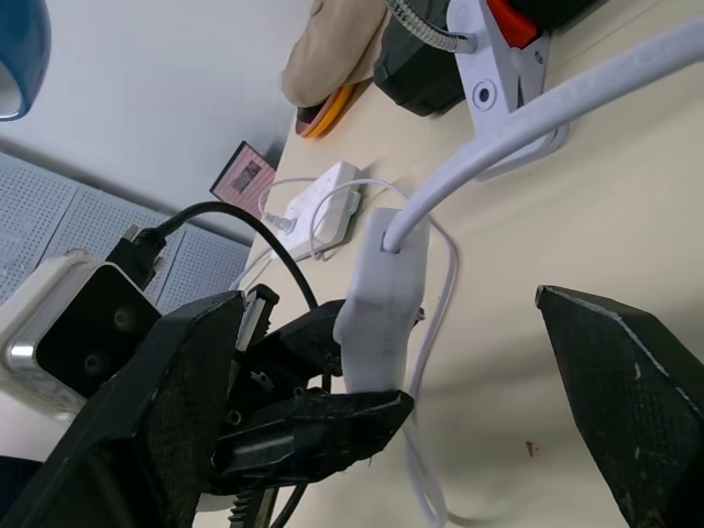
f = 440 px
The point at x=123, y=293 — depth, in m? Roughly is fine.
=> Somewhere near 0.14 meters.
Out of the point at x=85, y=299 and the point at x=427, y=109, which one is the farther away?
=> The point at x=427, y=109 is the more distant one.
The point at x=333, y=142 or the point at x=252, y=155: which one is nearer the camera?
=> I'd say the point at x=333, y=142.
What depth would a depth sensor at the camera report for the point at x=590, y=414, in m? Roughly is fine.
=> It's about 0.08 meters away.
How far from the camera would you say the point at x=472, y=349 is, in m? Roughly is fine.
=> The depth is 0.24 meters.
